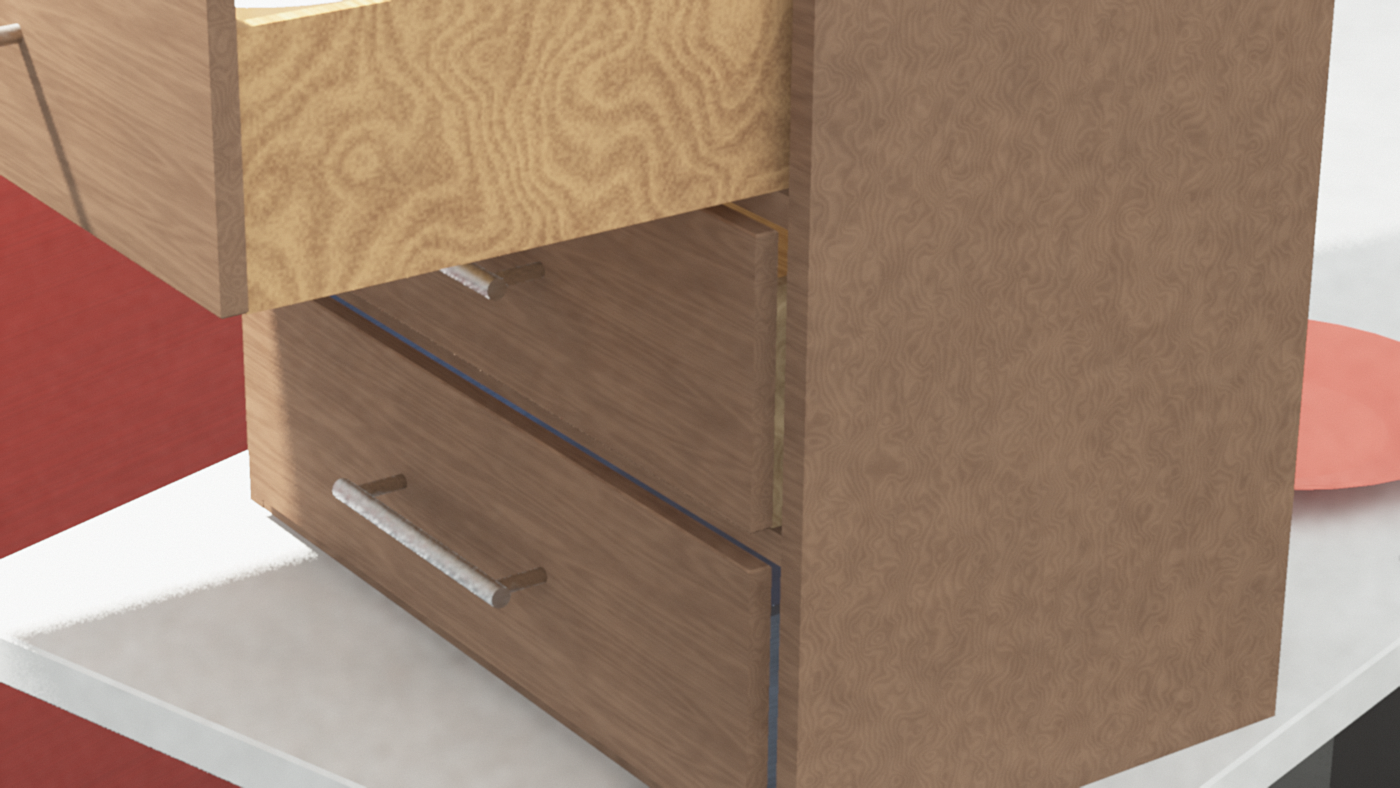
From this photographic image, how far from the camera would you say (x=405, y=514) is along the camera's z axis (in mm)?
1801

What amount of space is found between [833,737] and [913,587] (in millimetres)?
76

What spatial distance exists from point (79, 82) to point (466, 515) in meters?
0.414

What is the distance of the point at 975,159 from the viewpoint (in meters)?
1.511

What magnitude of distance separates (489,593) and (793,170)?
309mm

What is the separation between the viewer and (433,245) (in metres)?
1.390

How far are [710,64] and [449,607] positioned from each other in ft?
1.441

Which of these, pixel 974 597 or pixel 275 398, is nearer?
pixel 974 597

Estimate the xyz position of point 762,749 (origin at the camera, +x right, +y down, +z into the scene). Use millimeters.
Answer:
(28, 160, 1585)

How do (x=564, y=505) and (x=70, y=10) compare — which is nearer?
(x=70, y=10)

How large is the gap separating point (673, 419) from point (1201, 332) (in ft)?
0.834

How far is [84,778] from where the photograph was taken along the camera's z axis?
2.524 m

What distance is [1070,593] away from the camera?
1637mm

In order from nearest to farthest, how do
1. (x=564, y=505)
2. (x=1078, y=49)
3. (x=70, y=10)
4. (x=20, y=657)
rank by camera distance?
(x=70, y=10) → (x=1078, y=49) → (x=564, y=505) → (x=20, y=657)

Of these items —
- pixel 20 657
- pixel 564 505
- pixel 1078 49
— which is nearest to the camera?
pixel 1078 49

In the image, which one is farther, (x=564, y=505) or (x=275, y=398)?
(x=275, y=398)

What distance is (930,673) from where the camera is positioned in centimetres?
160.0

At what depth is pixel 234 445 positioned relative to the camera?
8.404ft

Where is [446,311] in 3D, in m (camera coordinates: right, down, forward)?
(-0.123, -0.040, 1.718)

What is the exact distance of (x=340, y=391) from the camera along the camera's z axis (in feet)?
6.005

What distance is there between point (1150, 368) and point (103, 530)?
628mm

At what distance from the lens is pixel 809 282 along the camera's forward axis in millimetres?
1479

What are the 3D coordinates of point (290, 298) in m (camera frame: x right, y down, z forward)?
(-0.158, -0.037, 1.359)
